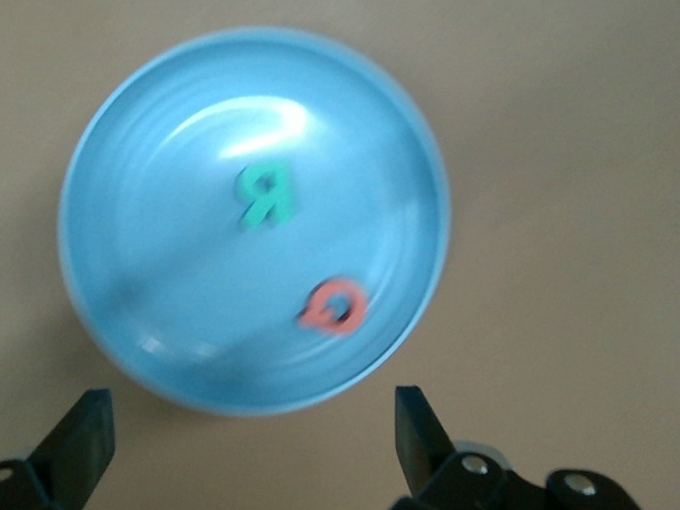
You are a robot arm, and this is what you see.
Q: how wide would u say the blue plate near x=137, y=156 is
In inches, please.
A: 7.8 inches.
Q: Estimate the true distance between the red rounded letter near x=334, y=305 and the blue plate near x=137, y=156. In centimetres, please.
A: 13.5 centimetres.
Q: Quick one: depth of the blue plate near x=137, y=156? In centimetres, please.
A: 24.4 centimetres.
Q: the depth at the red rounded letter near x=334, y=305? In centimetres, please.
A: 27.4 centimetres.
